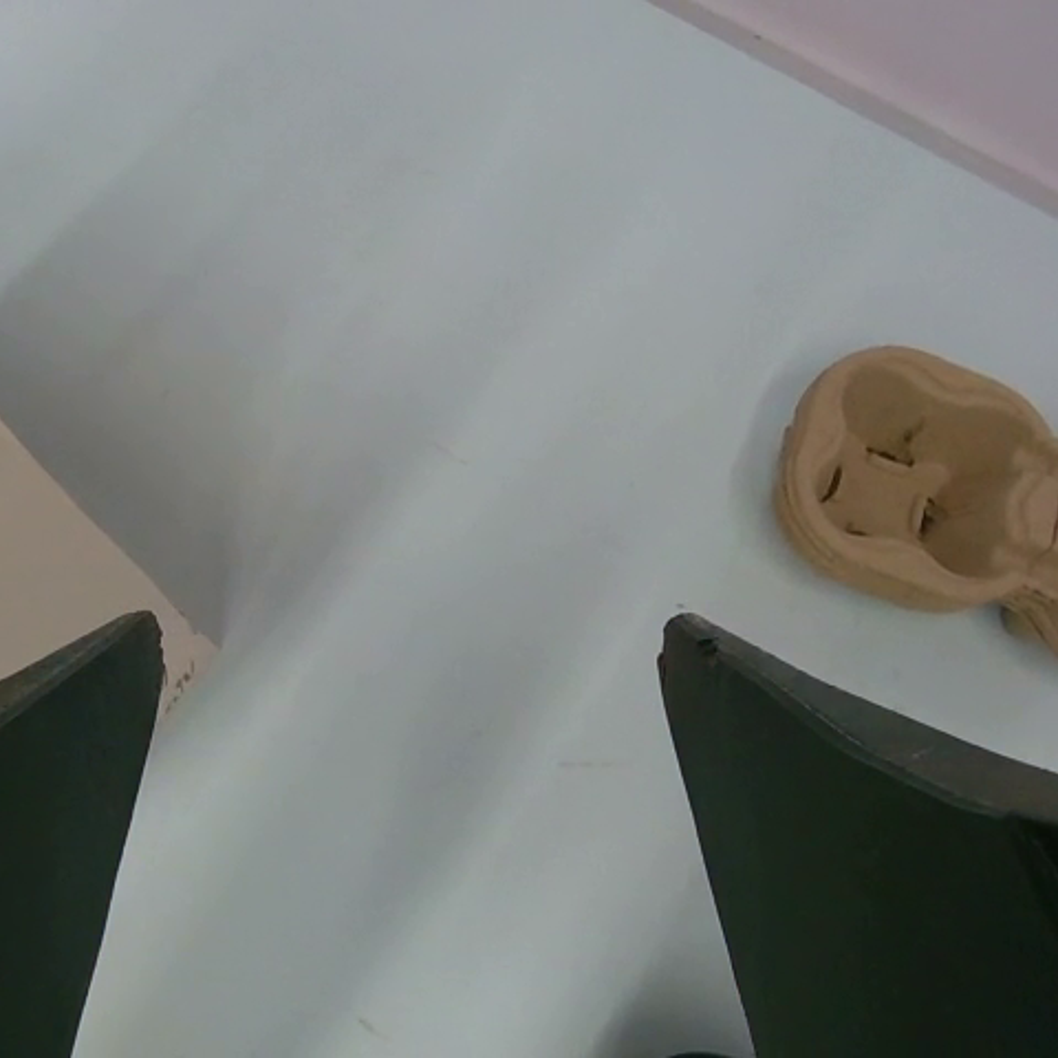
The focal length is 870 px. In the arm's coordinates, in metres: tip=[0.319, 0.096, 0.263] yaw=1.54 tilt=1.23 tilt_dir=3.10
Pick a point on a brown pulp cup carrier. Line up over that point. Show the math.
Brown pulp cup carrier: pixel (931, 494)
Spot straight below the gripper: (403, 761)
Gap right in the image ~ 0.244 m
Gap up in the image ~ 0.115 m
Image right, in the arm's axes = (cos(yaw), sin(yaw)) = (cos(1.54), sin(1.54)) = (0.031, 1.000)
Image up, in the arm's axes = (-sin(yaw), cos(yaw)) = (-1.000, 0.031)
Move = gap right * image right + gap up * image up = 0.244 * (0.031, 1.000) + 0.115 * (-1.000, 0.031) = (-0.107, 0.248) m
Goal = tip + move = (0.319, 0.096) + (-0.107, 0.248) = (0.212, 0.344) m
Distance to move = sqrt((-0.107)**2 + 0.248**2) = 0.270 m
Lined up to begin with (within 0.02 m)? 0.270 >= 0.02, so no
